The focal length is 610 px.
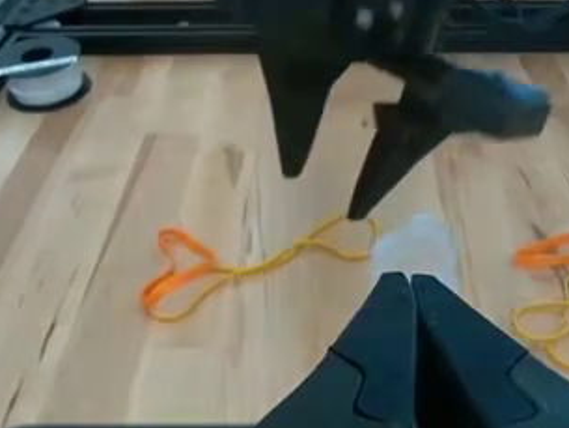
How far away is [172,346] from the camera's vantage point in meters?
0.34

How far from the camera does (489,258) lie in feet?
1.20

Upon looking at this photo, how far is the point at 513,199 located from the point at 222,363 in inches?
8.77

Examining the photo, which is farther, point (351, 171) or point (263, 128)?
point (263, 128)

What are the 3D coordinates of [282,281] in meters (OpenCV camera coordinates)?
(0.000, 0.040, 0.367)

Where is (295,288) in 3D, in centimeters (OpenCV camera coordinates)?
(0.8, 4.4, 36.1)

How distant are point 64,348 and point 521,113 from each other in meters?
0.27

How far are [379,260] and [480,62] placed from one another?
10.33 inches

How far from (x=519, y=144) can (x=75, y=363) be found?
33.7cm

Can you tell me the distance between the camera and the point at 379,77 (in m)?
0.53

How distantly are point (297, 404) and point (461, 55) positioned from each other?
0.54 meters

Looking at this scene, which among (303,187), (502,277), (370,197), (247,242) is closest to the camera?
(370,197)

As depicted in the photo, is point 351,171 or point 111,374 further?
point 351,171

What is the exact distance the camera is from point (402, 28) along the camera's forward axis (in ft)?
0.85

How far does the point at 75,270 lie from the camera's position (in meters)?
0.39

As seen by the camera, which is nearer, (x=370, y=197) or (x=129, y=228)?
(x=370, y=197)

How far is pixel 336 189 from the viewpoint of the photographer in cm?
42.4

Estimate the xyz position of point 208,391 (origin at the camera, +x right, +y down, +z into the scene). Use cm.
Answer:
(-3.8, 9.1, 31.8)

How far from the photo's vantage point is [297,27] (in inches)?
9.33

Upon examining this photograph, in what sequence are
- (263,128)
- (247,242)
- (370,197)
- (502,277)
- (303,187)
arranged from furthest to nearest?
(263,128) > (303,187) > (247,242) > (502,277) > (370,197)

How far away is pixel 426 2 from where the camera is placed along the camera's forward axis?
0.26 m

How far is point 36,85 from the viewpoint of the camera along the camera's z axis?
0.52 meters

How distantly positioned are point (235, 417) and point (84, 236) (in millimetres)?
169
